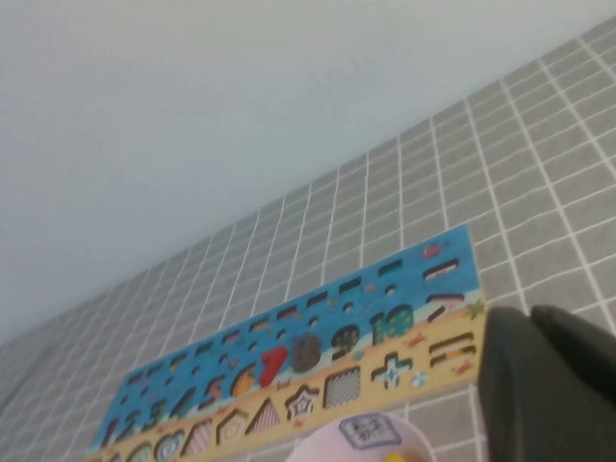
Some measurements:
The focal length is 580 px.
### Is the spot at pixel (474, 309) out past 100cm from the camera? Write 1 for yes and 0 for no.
0

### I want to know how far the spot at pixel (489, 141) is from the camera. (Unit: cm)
62.9

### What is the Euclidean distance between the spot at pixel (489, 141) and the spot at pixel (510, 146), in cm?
4.0

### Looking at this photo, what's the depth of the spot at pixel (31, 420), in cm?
83.3

